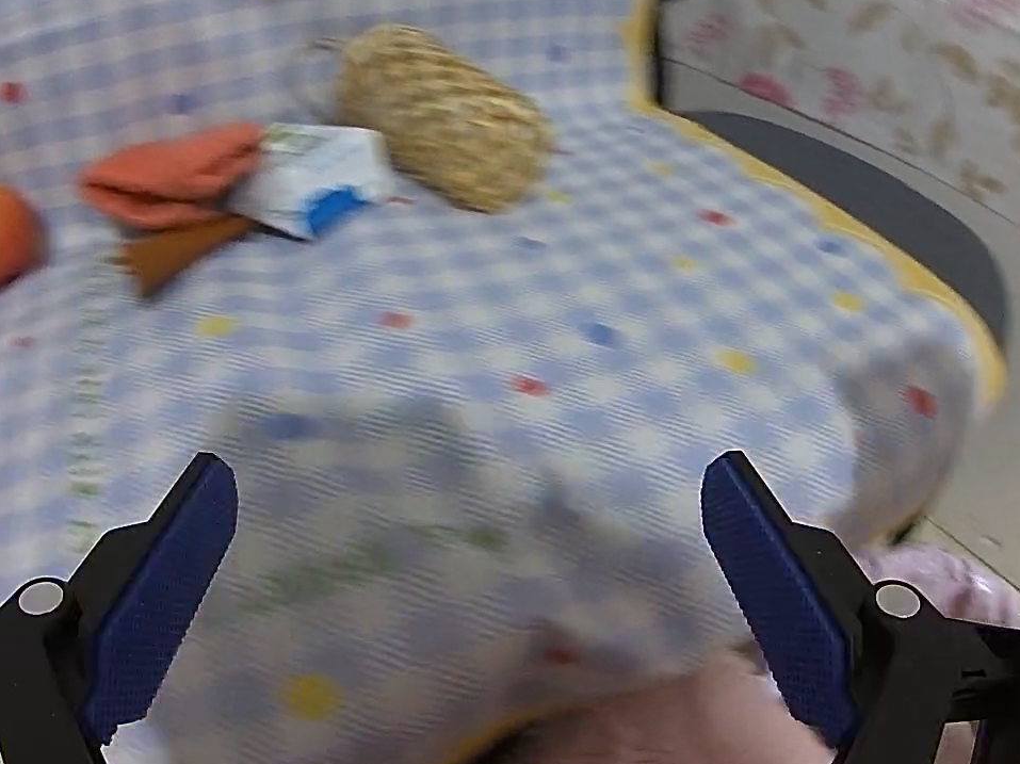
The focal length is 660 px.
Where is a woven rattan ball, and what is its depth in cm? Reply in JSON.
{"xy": [456, 130], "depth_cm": 34.7}
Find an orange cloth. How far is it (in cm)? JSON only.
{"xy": [148, 183], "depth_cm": 32.7}
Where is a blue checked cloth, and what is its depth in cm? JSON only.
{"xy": [468, 424], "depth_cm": 23.6}
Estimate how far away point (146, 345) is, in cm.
27.8
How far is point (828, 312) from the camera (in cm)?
29.7
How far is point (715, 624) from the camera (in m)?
0.201
